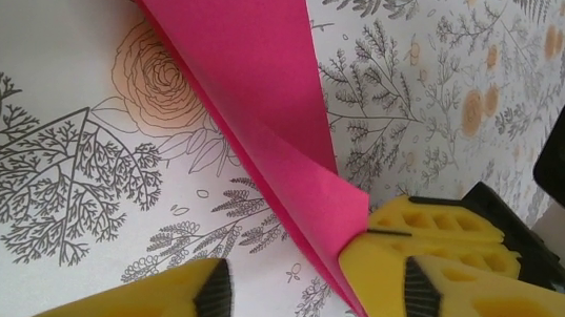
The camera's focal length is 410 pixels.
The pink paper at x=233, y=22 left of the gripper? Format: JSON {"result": true}
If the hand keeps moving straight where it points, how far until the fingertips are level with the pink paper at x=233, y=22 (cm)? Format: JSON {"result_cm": 8.2}
